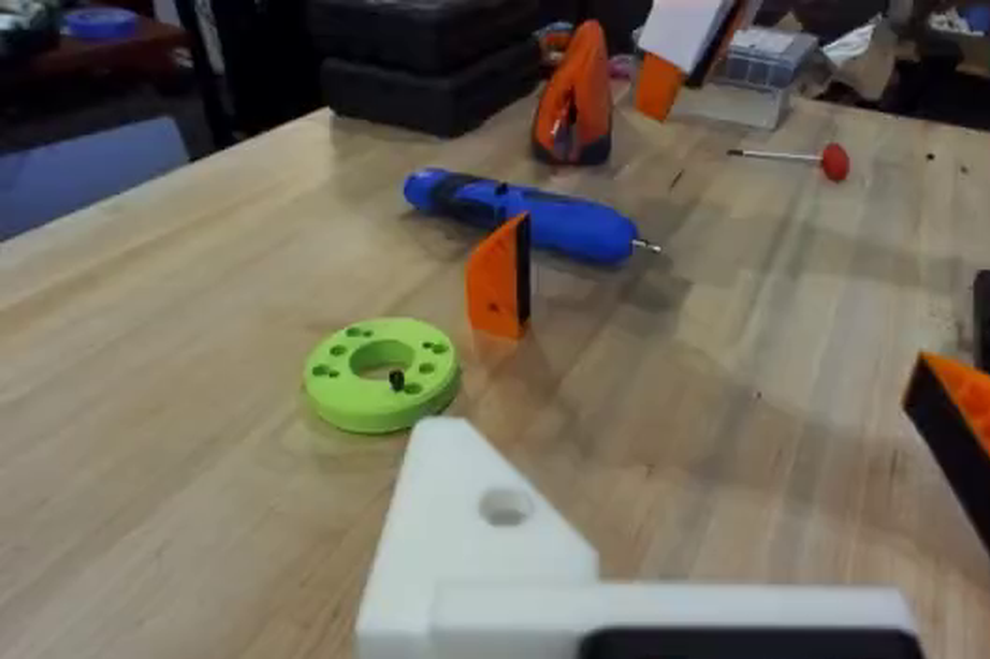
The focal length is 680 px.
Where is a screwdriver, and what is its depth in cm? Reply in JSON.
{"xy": [584, 231], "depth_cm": 51.8}
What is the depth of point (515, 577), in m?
0.116
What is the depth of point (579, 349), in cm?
45.7
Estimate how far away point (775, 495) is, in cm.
36.6
